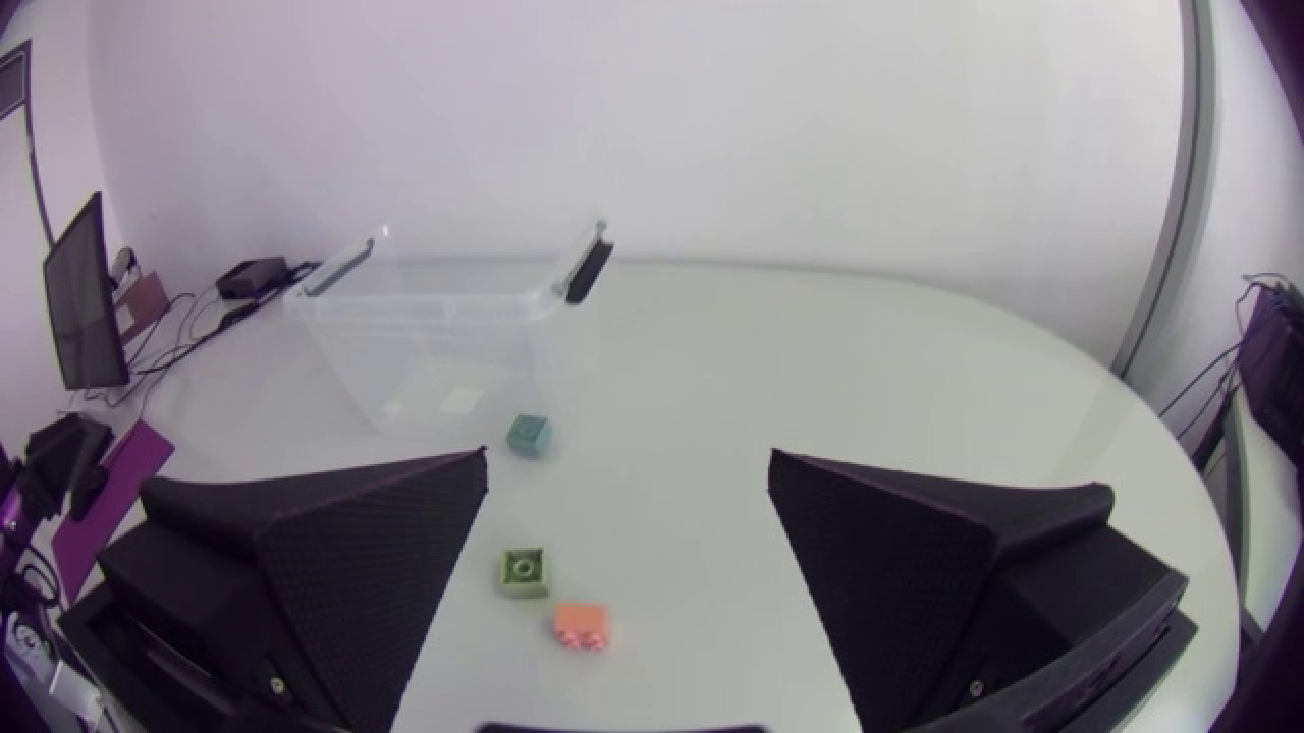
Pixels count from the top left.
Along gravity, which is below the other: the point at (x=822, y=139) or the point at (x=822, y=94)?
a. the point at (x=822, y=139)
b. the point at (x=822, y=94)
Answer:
a. the point at (x=822, y=139)
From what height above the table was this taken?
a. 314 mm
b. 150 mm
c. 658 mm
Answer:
a. 314 mm
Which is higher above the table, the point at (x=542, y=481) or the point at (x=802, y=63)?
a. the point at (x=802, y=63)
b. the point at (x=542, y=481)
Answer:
a. the point at (x=802, y=63)
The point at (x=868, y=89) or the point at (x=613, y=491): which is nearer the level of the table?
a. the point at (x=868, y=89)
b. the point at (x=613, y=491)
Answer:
b. the point at (x=613, y=491)
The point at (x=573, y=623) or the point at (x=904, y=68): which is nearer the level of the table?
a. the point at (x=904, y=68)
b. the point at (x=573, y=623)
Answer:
b. the point at (x=573, y=623)
